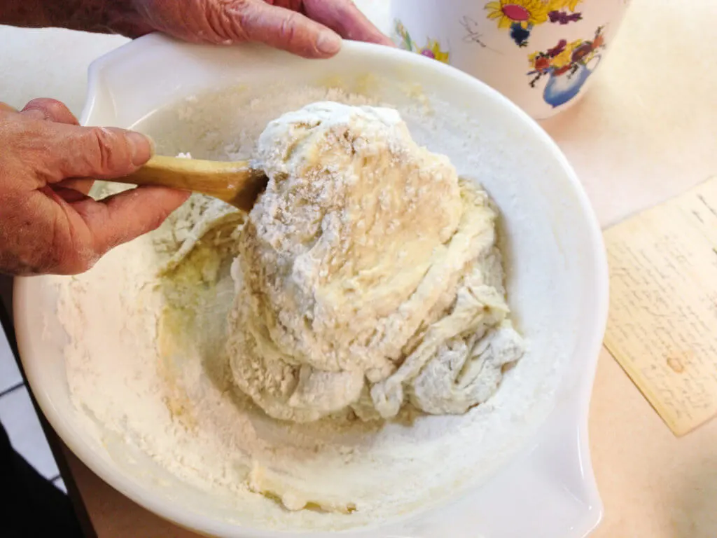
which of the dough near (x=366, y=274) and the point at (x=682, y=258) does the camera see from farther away The point at (x=682, y=258) is the more distant one.
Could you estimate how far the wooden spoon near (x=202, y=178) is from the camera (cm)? 42.6cm or so.
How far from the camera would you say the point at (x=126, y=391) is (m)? The camera is 0.433m from the point at (x=126, y=391).
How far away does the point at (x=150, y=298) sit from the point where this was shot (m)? Maybe 0.479m.
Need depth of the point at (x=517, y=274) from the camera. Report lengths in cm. It's about 47.3cm away.
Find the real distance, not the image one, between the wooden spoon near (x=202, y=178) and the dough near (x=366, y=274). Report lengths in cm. I get 10.4cm.
